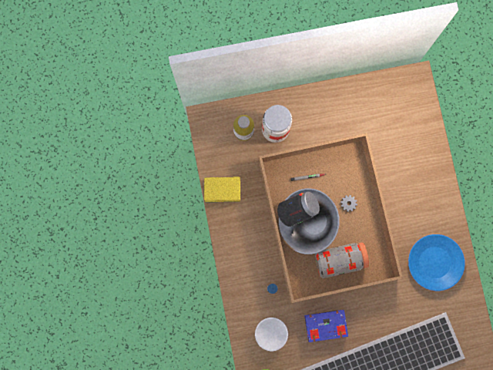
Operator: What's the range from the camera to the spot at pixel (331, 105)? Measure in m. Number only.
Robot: 2.23
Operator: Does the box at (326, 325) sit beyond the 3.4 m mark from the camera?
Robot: no
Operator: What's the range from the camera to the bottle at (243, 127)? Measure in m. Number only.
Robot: 2.10
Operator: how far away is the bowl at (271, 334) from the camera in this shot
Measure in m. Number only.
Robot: 2.14
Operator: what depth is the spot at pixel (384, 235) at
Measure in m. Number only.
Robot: 2.18
